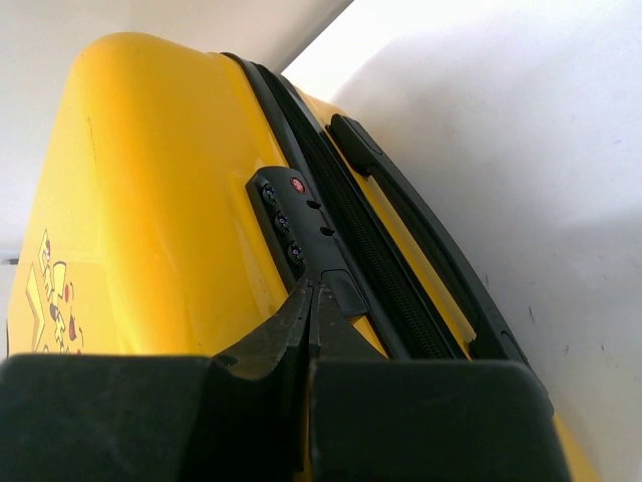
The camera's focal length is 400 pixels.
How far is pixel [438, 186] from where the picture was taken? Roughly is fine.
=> Along the camera's viewing axis, pixel [438, 186] is 31 cm out.
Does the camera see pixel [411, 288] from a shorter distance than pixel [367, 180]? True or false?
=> True.
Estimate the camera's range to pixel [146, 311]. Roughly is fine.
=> The depth of pixel [146, 311] is 15 cm.
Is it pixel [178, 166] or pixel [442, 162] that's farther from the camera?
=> Given pixel [178, 166] and pixel [442, 162], the farther one from the lens is pixel [442, 162].
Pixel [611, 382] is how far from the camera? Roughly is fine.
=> The scene depth at pixel [611, 382] is 23 cm.
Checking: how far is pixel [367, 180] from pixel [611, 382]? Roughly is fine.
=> The estimated distance from pixel [611, 382] to pixel [367, 180] is 19 cm.
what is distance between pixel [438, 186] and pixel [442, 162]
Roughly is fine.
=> As the crow flies, pixel [438, 186] to pixel [442, 162] is 2 cm.
